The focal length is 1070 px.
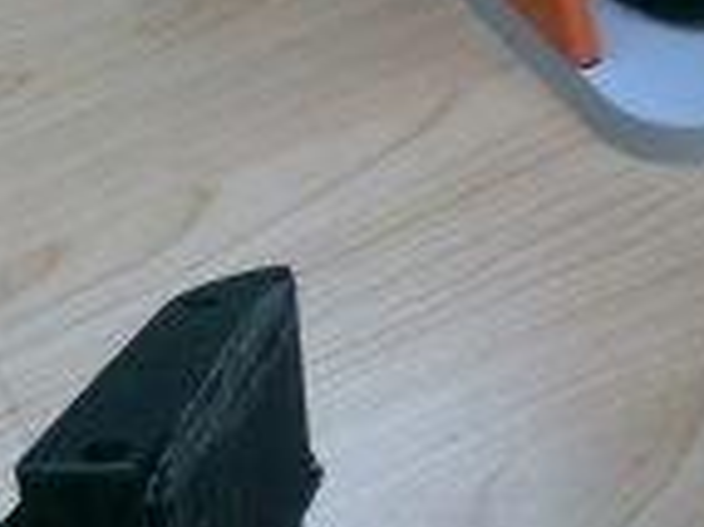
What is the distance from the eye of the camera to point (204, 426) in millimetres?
84

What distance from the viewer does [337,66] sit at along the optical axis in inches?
10.76

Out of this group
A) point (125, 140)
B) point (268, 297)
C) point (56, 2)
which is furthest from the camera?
point (56, 2)

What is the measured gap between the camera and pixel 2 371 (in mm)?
219

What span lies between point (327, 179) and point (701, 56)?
3.76 inches

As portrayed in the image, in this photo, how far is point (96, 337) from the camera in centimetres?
22.3

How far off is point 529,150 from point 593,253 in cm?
3.4

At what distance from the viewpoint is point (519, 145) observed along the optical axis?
0.826ft

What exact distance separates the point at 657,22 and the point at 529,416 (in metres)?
0.117

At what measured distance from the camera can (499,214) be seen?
0.238 metres

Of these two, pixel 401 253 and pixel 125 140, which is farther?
pixel 125 140

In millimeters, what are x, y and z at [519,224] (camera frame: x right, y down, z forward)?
(37, -9, 235)

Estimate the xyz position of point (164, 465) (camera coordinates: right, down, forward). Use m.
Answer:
(-0.013, 0.014, 0.077)

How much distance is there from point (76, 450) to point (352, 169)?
0.176 metres

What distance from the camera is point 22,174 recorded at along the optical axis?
25.5 cm

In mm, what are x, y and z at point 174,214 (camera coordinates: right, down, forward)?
(-37, -10, 244)

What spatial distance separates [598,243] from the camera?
23.0 cm

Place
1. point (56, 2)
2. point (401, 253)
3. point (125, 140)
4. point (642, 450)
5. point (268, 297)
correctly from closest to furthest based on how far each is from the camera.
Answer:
1. point (268, 297)
2. point (642, 450)
3. point (401, 253)
4. point (125, 140)
5. point (56, 2)

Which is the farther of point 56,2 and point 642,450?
point 56,2

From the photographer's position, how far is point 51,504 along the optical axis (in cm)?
7.6

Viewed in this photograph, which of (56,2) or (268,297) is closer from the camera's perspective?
(268,297)

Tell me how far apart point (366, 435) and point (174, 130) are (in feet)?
0.315

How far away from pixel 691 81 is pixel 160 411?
199 mm
